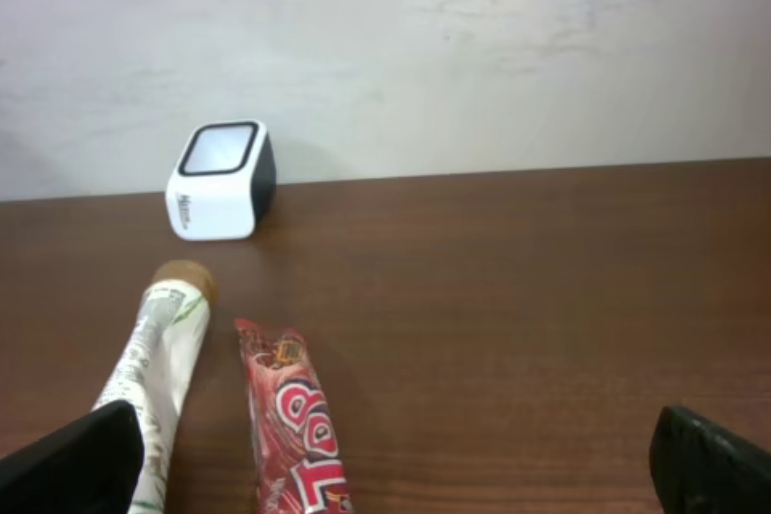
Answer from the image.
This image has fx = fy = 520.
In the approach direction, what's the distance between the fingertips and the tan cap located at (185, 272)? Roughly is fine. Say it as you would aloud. Two hundred sixty-two millimetres.
